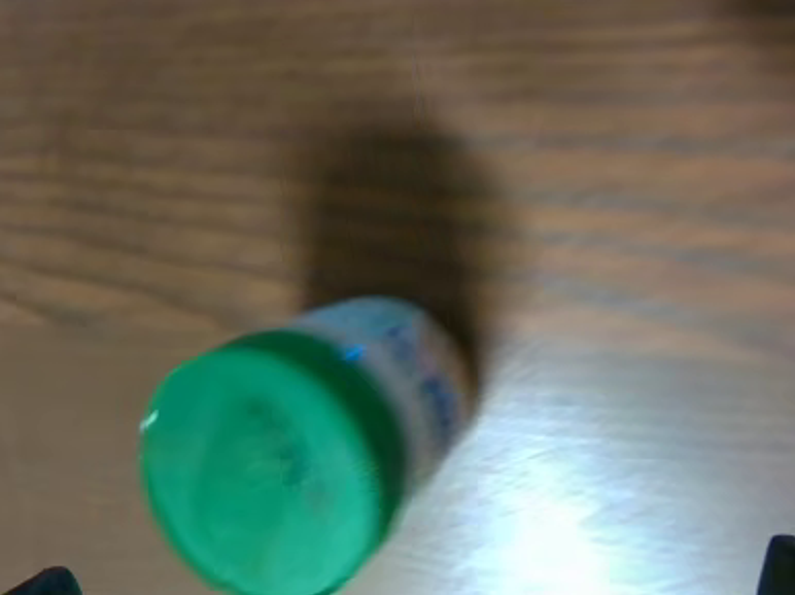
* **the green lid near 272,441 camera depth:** 15.6 centimeters
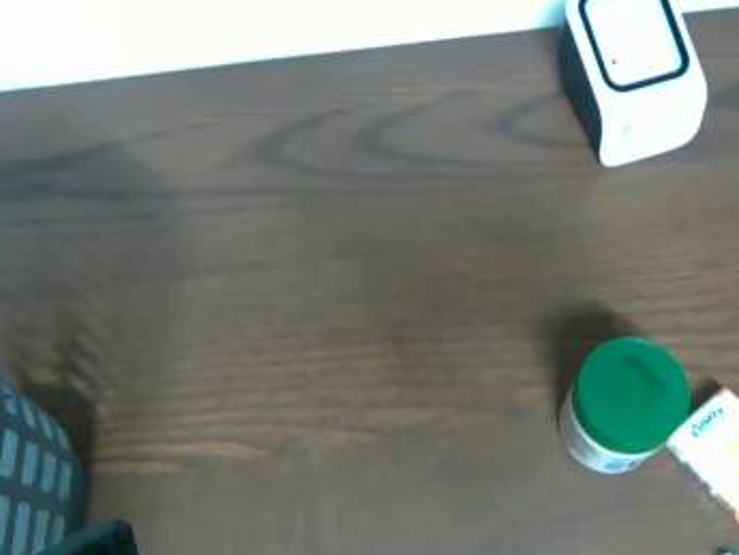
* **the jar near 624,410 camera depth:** 40.6 centimeters
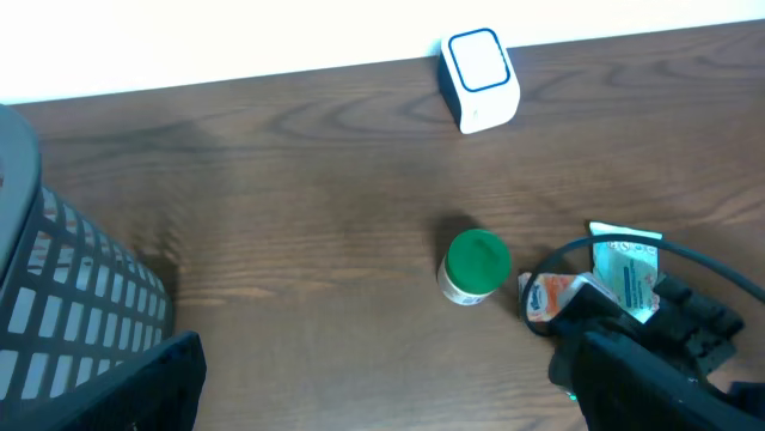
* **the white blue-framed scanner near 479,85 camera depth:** 52.5 centimeters
